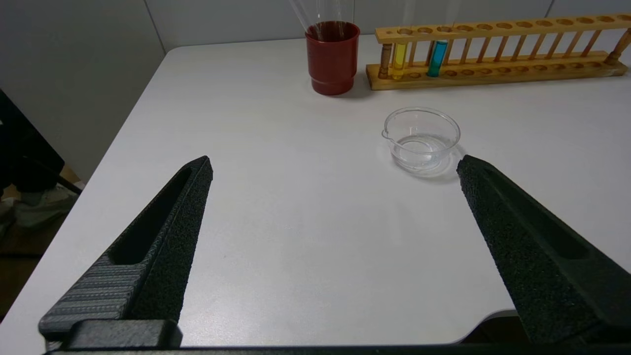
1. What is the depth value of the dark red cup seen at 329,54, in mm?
461 mm
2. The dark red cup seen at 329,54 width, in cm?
7.5 cm
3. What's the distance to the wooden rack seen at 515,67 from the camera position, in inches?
20.0 in
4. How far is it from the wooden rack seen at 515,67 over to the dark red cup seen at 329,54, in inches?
12.1 in
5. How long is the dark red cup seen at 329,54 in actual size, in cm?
11.4 cm
